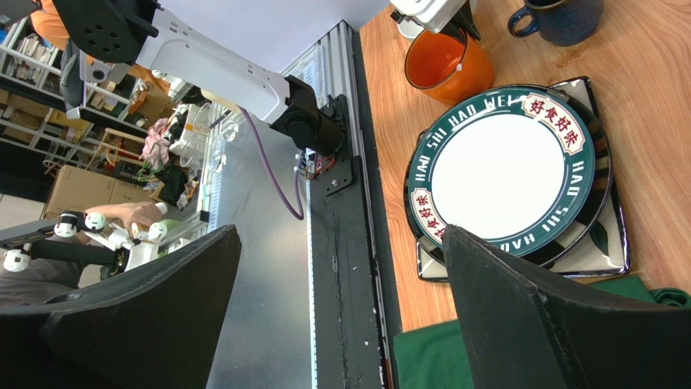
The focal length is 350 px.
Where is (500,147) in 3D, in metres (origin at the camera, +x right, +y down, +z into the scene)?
(0.184, -0.052, 0.400)

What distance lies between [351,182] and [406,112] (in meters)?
0.143

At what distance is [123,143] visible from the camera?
12.684ft

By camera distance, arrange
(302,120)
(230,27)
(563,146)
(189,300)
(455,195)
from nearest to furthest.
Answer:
(189,300)
(563,146)
(455,195)
(302,120)
(230,27)

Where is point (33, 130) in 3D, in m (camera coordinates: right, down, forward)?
(-3.220, -0.657, 3.610)

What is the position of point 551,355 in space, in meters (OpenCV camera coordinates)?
(0.043, 0.033, 0.070)

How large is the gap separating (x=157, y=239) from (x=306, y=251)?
26.00 inches

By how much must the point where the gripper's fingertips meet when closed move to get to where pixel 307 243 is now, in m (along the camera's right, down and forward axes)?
(-0.058, 0.072, 0.471)

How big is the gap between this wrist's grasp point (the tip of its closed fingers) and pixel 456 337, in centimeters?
28.5

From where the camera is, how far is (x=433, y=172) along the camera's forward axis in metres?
0.447

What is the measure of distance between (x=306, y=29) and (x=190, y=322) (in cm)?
81.1

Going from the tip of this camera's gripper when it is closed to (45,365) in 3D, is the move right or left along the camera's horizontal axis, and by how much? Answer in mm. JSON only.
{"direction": "left", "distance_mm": 49}

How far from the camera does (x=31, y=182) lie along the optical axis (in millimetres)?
3445

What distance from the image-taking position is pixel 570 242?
315mm

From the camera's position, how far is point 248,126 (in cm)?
93.7

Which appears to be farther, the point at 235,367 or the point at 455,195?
the point at 235,367

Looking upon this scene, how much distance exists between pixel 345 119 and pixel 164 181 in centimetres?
308.5

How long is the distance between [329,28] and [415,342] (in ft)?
2.256

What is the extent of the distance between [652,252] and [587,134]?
0.382ft

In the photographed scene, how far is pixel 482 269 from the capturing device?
0.106m

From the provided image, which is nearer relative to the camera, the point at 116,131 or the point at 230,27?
the point at 230,27

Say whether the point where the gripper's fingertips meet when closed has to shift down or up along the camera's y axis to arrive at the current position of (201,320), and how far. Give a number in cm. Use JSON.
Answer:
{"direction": "down", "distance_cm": 2.3}

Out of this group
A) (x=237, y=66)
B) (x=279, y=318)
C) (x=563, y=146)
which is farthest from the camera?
(x=279, y=318)

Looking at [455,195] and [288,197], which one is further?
[288,197]

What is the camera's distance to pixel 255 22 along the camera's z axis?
2.581ft

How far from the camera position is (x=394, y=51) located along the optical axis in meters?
0.618

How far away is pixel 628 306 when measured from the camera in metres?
0.062
